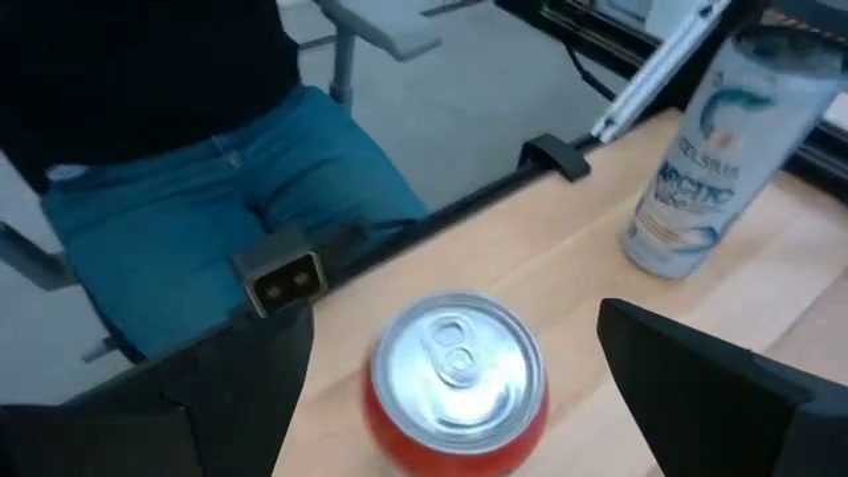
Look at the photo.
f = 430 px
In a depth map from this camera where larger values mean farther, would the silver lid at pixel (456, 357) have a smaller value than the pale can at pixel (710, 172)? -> Yes
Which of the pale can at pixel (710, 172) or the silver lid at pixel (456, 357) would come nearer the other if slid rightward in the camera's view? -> The silver lid
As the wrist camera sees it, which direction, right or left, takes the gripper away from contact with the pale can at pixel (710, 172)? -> Left
